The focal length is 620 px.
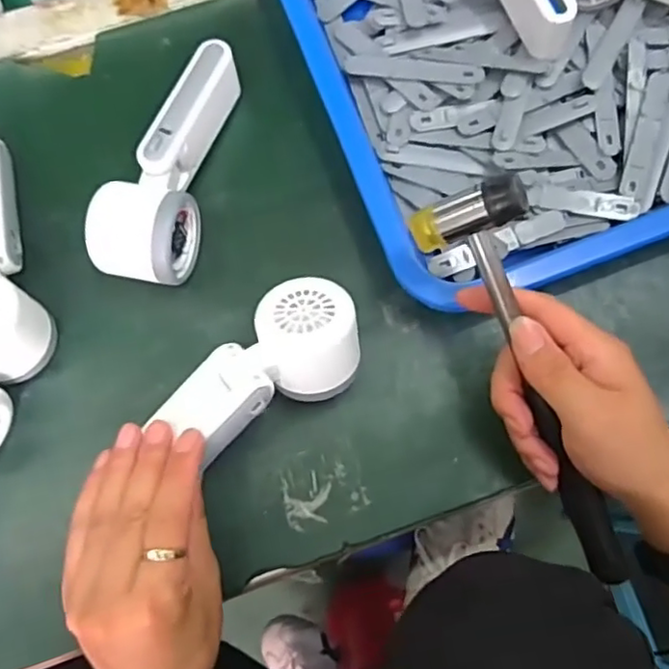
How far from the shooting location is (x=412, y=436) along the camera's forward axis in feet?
1.273

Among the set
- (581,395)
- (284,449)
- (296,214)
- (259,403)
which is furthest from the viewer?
(296,214)

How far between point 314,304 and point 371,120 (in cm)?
15.4

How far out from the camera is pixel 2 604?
39.9cm

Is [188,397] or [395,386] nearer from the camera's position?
[188,397]

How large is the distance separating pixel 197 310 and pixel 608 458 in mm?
268

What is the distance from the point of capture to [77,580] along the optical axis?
1.041 ft

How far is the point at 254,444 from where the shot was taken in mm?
393

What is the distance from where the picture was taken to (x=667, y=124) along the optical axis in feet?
1.316

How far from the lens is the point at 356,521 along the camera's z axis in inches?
14.84

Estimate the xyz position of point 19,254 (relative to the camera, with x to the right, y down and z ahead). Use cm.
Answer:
(-20.3, -5.1, 41.2)

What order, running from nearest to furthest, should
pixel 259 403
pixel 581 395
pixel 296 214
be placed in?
1. pixel 581 395
2. pixel 259 403
3. pixel 296 214

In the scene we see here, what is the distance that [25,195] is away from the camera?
0.447 meters

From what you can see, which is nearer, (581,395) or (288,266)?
(581,395)

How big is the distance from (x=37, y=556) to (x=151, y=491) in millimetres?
145

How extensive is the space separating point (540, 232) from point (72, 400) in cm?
32.4

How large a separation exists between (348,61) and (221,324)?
206 millimetres

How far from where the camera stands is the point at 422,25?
0.435 meters

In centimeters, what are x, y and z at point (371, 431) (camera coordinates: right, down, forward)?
(2.4, 6.3, 39.1)

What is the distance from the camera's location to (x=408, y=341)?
40.3 cm

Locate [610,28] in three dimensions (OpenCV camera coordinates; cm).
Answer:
(19.0, -20.9, 42.7)

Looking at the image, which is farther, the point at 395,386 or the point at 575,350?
the point at 395,386

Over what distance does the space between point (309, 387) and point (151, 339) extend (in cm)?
12.2
